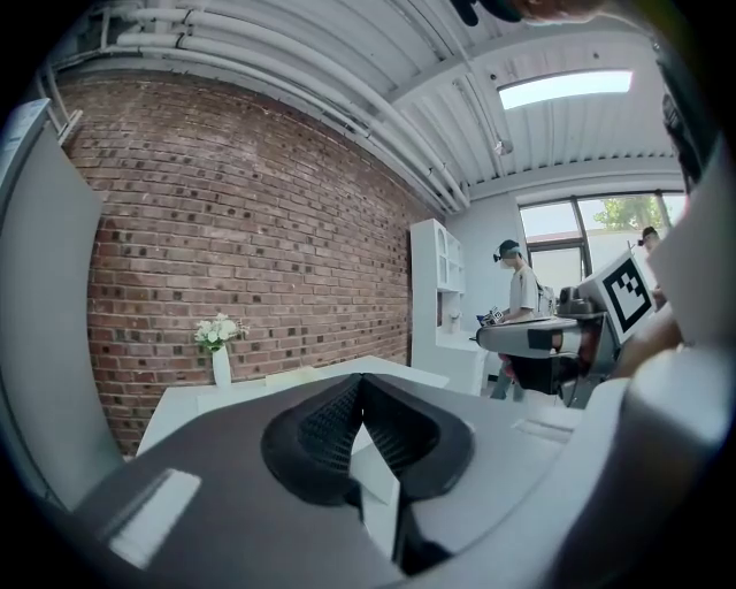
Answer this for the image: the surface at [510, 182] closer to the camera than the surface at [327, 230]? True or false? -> false
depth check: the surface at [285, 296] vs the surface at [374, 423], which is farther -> surface at [285, 296]
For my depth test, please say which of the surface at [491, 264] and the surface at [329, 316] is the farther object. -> surface at [491, 264]
